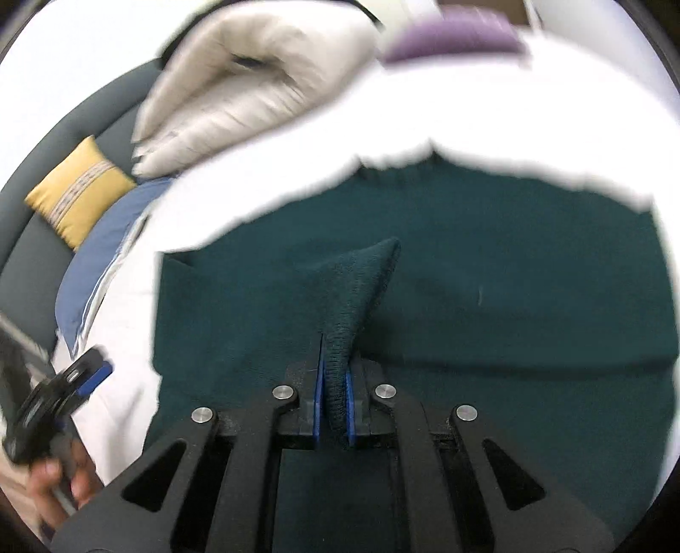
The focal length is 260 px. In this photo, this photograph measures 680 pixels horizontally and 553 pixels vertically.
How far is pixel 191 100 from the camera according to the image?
1.870 feet

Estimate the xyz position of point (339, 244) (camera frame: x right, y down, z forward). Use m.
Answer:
(0.005, -0.023, 0.202)

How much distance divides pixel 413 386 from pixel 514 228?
4.73 inches

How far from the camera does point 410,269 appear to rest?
0.163 metres

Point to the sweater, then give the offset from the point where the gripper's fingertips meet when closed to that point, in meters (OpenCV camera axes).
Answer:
(510, 306), offset (0.095, -0.019, -0.011)

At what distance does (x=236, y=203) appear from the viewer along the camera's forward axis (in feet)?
1.181

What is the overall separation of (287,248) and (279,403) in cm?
16.6

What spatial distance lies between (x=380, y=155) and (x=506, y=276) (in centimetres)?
20.5

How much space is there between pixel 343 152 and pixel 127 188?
103.4 cm

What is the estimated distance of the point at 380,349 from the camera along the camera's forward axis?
0.140 meters

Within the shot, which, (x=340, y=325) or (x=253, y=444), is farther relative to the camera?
(x=340, y=325)

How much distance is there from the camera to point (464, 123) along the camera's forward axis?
252mm

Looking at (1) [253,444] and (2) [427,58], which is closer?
(1) [253,444]

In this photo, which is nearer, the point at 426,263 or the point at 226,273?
the point at 426,263

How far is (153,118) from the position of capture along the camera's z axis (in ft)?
2.021

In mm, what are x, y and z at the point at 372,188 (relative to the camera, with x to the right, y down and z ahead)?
(36, -78, 229)

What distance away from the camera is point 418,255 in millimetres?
166

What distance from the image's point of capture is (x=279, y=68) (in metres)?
0.452
